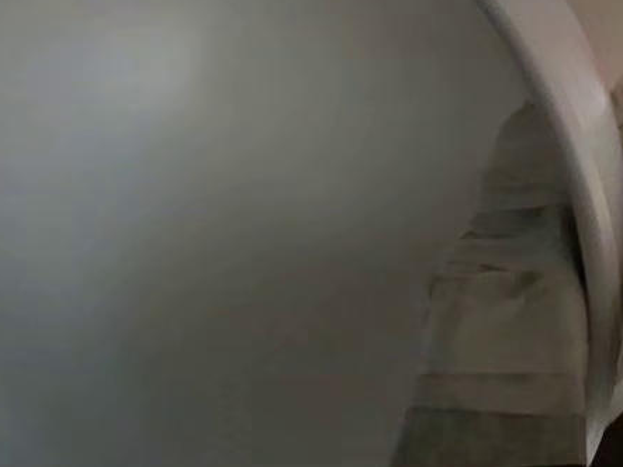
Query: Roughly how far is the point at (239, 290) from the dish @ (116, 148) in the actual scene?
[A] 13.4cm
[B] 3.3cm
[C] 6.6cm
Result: B
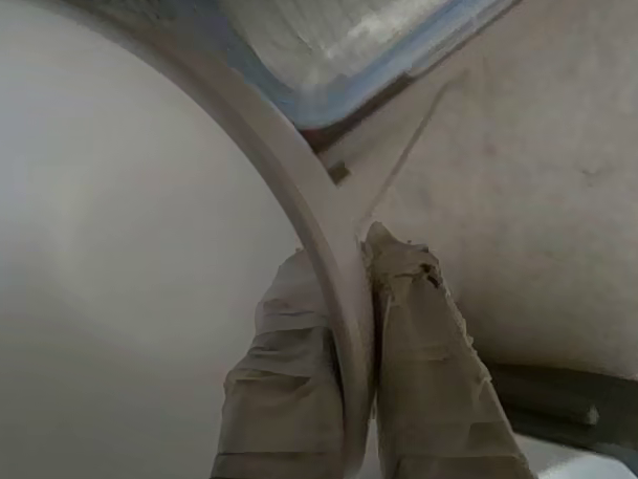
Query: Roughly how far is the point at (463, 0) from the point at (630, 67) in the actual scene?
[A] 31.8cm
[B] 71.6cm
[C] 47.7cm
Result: A
